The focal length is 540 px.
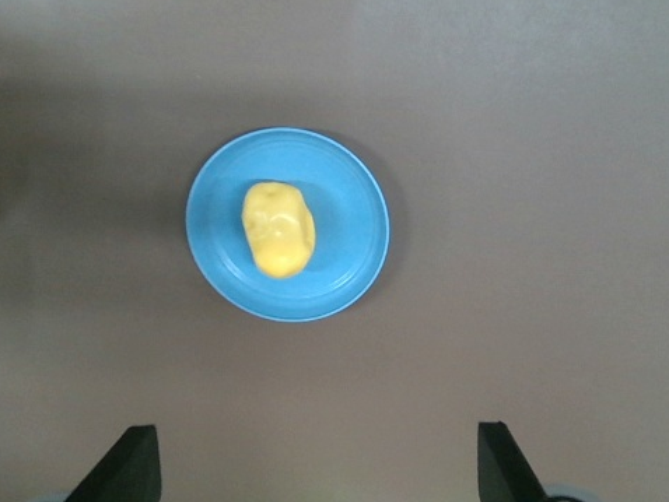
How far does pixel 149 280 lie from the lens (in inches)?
23.19

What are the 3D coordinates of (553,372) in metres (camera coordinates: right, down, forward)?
(0.237, 0.132, 0.579)

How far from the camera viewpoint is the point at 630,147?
0.492m

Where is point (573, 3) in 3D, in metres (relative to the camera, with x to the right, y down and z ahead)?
(0.208, -0.216, 0.456)

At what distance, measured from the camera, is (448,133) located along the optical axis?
505mm

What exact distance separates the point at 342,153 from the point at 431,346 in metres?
0.230

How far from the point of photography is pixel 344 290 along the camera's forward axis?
55.5 cm

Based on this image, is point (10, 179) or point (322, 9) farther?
point (10, 179)

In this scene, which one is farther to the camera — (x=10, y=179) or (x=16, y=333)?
(x=16, y=333)

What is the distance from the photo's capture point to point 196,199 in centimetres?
53.6

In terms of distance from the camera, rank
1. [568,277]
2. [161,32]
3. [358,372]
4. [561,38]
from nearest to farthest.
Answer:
[561,38], [161,32], [568,277], [358,372]

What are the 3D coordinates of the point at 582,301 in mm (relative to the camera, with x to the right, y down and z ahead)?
(256, 52, 549)

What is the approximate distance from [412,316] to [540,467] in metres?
0.245

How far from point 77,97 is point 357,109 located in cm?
27.3

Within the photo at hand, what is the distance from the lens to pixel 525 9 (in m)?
0.462

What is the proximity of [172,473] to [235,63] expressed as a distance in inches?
19.34

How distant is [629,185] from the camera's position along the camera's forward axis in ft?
1.653

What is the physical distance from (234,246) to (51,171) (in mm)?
203

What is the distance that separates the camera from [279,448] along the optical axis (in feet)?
2.127

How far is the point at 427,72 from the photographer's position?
0.488 m

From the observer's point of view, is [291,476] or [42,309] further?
[291,476]

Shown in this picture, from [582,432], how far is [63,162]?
0.629 meters

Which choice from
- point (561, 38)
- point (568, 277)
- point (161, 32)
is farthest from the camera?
point (568, 277)
